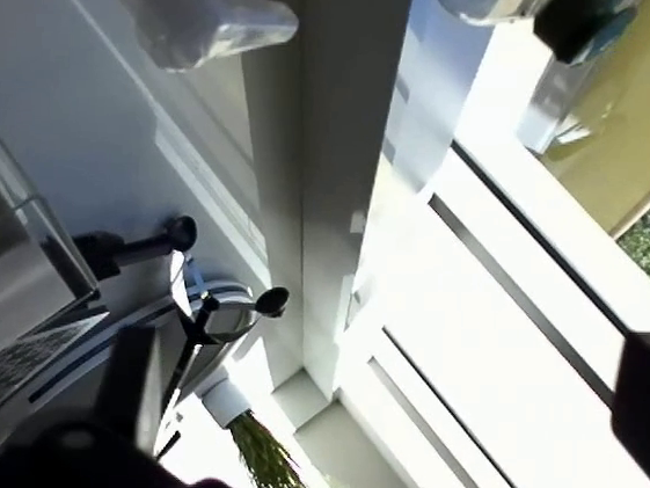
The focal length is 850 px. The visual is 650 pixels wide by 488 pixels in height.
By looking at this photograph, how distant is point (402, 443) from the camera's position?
6.285 ft

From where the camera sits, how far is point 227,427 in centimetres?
157.9

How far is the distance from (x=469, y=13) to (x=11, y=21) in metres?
0.250

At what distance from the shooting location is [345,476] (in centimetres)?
200.6

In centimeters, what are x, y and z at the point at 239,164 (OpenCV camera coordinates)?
(-8.3, -7.6, 80.9)

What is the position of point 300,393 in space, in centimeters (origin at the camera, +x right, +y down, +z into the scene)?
(-6.1, 35.6, 201.9)

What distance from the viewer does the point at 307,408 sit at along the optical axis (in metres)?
2.033

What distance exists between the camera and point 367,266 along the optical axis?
1048 mm

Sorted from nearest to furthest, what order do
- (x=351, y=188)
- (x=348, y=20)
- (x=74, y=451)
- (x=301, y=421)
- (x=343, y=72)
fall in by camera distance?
(x=74, y=451)
(x=348, y=20)
(x=343, y=72)
(x=351, y=188)
(x=301, y=421)

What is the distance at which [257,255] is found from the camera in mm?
1098

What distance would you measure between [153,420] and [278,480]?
146.9cm

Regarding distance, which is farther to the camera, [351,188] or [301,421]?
[301,421]

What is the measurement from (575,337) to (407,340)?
2.300 feet

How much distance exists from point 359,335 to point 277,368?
1.277 feet

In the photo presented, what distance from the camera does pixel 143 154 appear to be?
0.669 meters

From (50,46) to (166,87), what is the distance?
0.437 ft

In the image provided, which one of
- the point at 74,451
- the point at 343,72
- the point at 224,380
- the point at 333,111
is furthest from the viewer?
the point at 224,380

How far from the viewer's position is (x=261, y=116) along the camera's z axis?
757 mm

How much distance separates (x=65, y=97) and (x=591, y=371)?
65.1cm

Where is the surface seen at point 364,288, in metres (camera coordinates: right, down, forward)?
(0.050, 0.059, 1.141)

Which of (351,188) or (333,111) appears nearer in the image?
(333,111)

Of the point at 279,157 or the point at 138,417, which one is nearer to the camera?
the point at 138,417

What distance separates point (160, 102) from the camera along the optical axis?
0.620 meters
